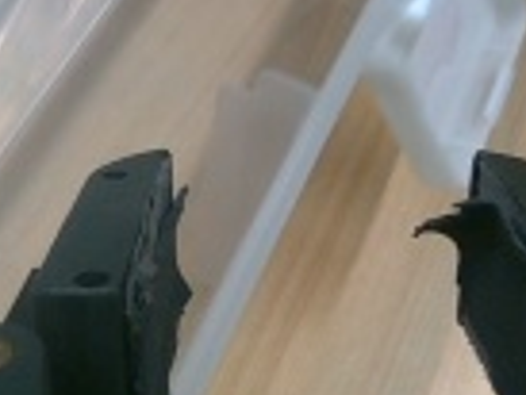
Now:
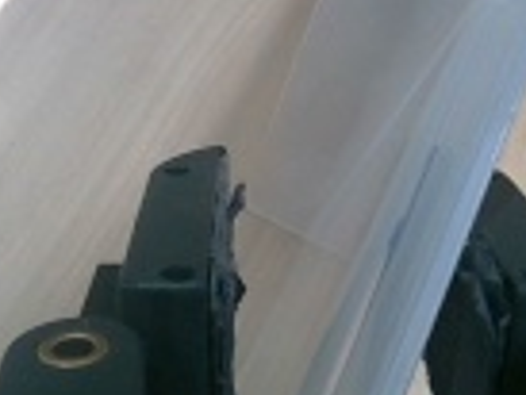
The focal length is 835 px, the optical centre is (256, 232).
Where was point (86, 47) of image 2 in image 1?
[73, 165]
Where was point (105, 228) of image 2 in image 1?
hidden
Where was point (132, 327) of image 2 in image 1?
on the gripper
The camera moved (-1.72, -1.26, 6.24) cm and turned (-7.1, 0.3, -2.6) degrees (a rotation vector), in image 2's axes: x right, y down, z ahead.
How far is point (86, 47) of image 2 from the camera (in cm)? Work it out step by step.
In image 1: (73, 165)
Lens distortion: small
Without the rotation = (73, 165) rotated by (7.1, -0.3, 2.6) degrees = (71, 51)
Shift in x = 71 − 86 = -15 px
Pixels from centre = 71 − 256 = -185 px
Depth = (focal length × move right − pixels from centre × move ahead) / shift = (835 × (-1.72) − (-185) × 6.24) / (-15) = (-1436.2 − (-1154.4)) / (-15) = -281.8 / (-15) = 18.8 cm
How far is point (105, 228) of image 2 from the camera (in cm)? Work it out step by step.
In image 1: hidden, so can't triangulate
Depth by eye ≈ 17.4 cm
